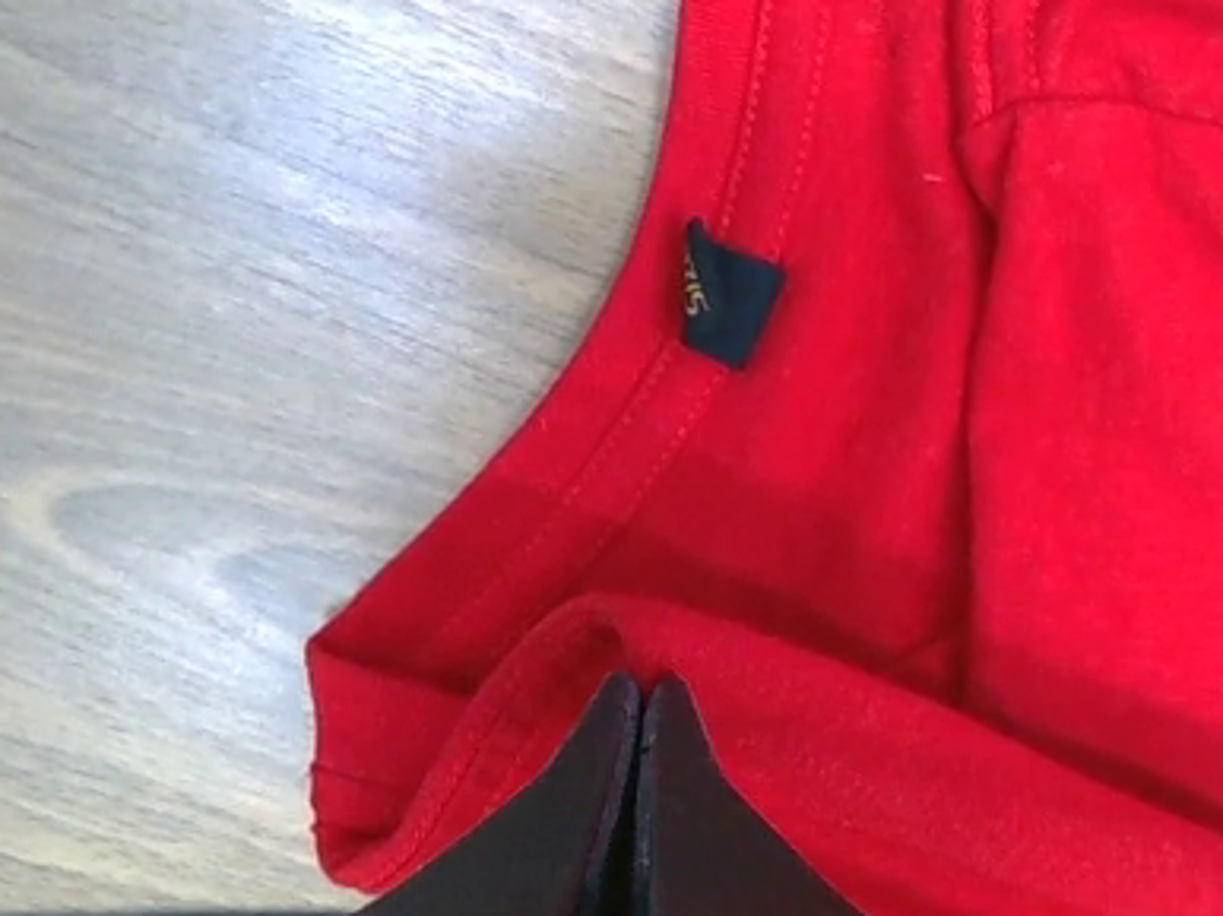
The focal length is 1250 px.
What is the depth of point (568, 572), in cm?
19.4
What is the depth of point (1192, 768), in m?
0.214
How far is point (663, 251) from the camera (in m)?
0.183
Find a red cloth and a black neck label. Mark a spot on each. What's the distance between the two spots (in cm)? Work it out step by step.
Red cloth: at (1177, 530), depth ≈ 20.3 cm
Black neck label: at (733, 286), depth ≈ 18.2 cm
Difference in the image plane ≈ 8.1 cm
Depth difference = 20.3 − 18.2 = 2.1 cm
Straight-line distance = √(difference in the image plane² + depth difference²) = √(8.1² + 2.1²) = 8.4 cm
